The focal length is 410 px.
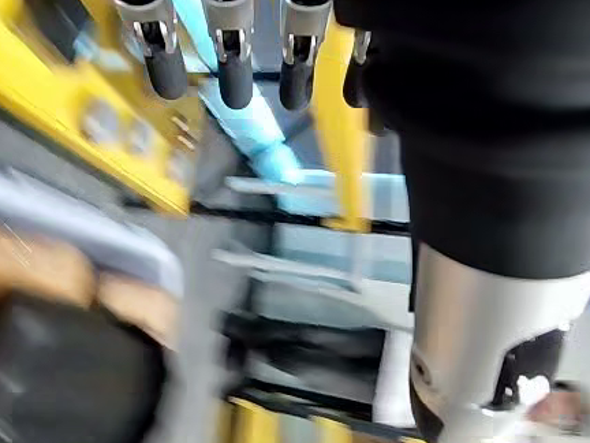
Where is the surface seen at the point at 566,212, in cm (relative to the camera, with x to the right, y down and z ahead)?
(4.4, -0.2, 6.8)

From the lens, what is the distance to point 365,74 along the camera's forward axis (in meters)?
0.08

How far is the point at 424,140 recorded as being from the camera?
2.79 inches

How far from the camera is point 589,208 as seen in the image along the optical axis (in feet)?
0.22

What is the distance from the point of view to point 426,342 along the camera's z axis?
124 mm

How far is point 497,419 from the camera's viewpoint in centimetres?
13.7

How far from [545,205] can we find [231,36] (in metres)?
0.12

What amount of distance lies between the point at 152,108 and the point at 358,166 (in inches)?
20.71

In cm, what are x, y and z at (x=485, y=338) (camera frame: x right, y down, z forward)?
(4.7, 2.9, 10.4)

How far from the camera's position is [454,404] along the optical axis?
139mm

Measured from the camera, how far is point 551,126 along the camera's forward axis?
0.189 ft

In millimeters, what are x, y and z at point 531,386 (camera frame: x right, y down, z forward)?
(68, 47, 121)

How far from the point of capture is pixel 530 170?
6.3cm

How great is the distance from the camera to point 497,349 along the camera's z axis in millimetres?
107

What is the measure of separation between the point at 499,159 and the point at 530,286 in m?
0.03

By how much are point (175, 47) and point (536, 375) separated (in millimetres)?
159
